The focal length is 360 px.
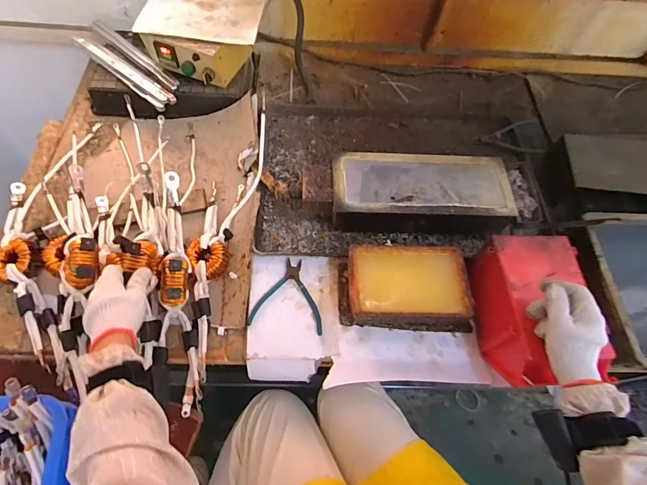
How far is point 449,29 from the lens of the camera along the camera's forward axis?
981 mm

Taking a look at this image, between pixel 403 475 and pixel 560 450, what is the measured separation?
22.4 cm

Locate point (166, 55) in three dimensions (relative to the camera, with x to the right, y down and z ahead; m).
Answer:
(-0.349, -0.415, 0.825)

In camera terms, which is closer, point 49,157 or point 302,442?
point 302,442

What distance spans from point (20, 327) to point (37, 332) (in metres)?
0.037

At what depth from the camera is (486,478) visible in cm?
129.0

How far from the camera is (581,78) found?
1.078 meters

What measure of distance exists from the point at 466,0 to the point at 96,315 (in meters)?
1.048

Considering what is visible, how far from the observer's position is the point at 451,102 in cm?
96.1

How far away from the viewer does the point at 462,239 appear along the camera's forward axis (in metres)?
0.739

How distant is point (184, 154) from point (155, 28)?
265 millimetres

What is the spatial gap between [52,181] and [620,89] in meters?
1.505

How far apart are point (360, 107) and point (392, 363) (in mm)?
612

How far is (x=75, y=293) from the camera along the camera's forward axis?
59.1 cm

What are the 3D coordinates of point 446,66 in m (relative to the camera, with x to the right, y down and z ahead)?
(0.350, -0.496, 1.046)

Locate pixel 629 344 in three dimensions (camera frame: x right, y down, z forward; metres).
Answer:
(0.513, 0.171, 0.600)

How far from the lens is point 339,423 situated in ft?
2.055

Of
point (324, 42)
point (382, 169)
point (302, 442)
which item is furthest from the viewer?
point (324, 42)

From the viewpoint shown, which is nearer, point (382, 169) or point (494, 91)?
point (382, 169)

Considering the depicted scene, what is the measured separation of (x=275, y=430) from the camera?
62.1 centimetres

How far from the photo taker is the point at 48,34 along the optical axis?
40.83 inches

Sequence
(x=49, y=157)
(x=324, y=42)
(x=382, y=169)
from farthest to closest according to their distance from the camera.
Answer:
(x=324, y=42)
(x=49, y=157)
(x=382, y=169)

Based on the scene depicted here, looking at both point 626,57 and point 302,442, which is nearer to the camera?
point 302,442
